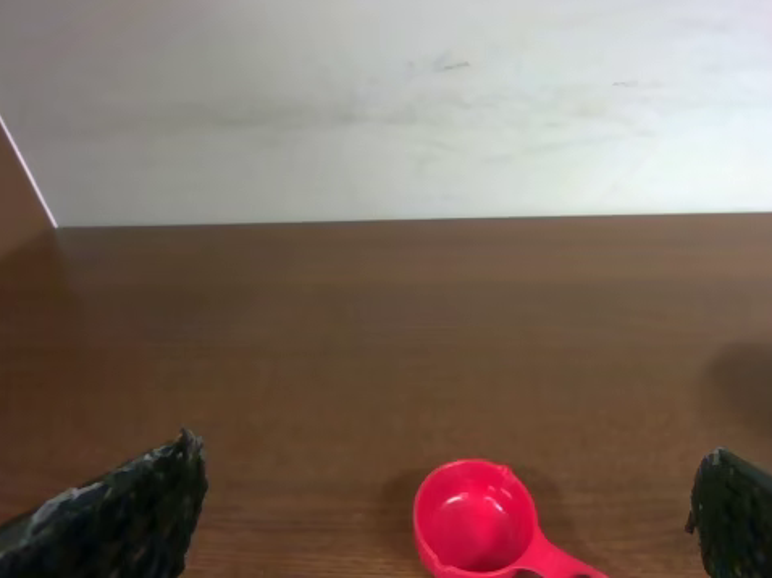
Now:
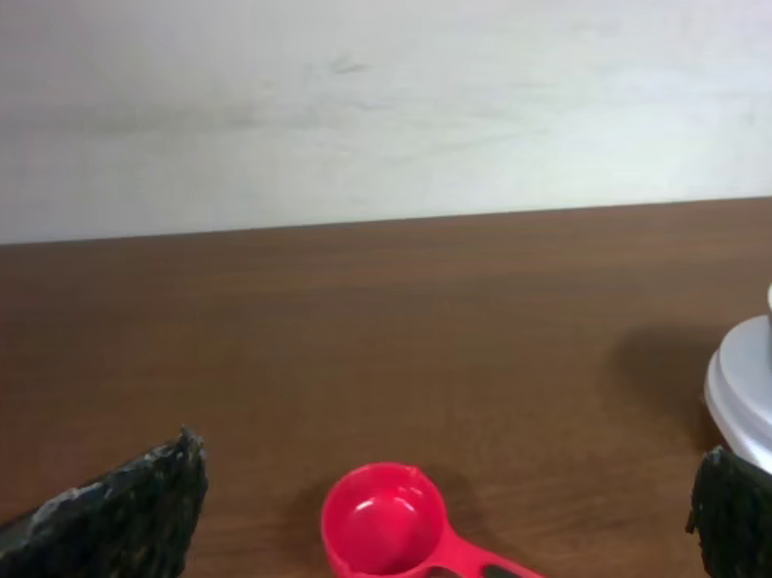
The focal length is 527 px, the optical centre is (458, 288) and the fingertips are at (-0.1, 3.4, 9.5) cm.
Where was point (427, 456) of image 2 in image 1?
[516, 457]
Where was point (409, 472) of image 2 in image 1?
[500, 471]
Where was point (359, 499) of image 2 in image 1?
[450, 493]
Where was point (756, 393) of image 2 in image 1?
out of view
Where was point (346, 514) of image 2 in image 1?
[437, 506]
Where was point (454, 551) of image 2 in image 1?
[544, 556]
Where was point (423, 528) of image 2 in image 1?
[513, 529]
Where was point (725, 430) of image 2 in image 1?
out of view
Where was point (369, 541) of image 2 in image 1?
[459, 536]
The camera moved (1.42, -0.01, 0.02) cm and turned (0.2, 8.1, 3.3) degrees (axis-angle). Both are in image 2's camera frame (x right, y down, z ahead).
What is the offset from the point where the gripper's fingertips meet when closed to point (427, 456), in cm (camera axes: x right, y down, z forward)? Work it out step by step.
In image 1: (516, 457)
Lens distortion: small
Corrected for the turn = (516, 457) rotated by (-0.2, -8.1, -3.3) degrees = (451, 456)
Shift in x = 451 − 427 = 24 px
Pixels from centre = 451 − 458 = -7 px
Depth = (focal length × move right − pixels from centre × move ahead) ÷ shift = (527 × 1.42 − (-7) × 0.02) ÷ 24 = (748.34 − (-0.14)) ÷ 24 = 748.48 ÷ 24 = 31.2 cm
Right of the camera = (x − centre x) × depth ÷ focal length = (427 − 458) × 31.2 ÷ 527 = -1.8 cm
Down from the camera = (y − centre y) × depth ÷ focal length = (456 − 288) × 31.2 ÷ 527 = 9.9 cm
From the fingertips = (right, down, depth) − fingertips = (-1.8, 9.9, 31.2) − (-0.1, 3.4, 9.5) = (-1.7, 6.5, 21.7) cm
If I closed now, would that point be between the fingertips? no
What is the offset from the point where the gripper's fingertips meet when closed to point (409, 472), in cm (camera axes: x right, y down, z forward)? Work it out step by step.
In image 1: (500, 471)
Lens distortion: small
Corrected for the turn = (500, 471) rotated by (-0.2, -8.1, -3.3) degrees = (436, 472)
Shift in x = 436 − 409 = 27 px
Pixels from centre = 436 − 458 = -22 px
Depth = (focal length × move right − pixels from centre × move ahead) ÷ shift = (527 × 1.42 − (-22) × 0.02) ÷ 27 = (748.34 − (-0.44)) ÷ 27 = 748.78 ÷ 27 = 27.7 cm
Right of the camera = (x − centre x) × depth ÷ focal length = (409 − 458) × 27.7 ÷ 527 = -2.6 cm
Down from the camera = (y − centre y) × depth ÷ focal length = (472 − 288) × 27.7 ÷ 527 = 9.7 cm
From the fingertips = (right, down, depth) − fingertips = (-2.6, 9.7, 27.7) − (-0.1, 3.4, 9.5) = (-2.5, 6.3, 18.2) cm
If I closed now, would that point be between the fingertips? no
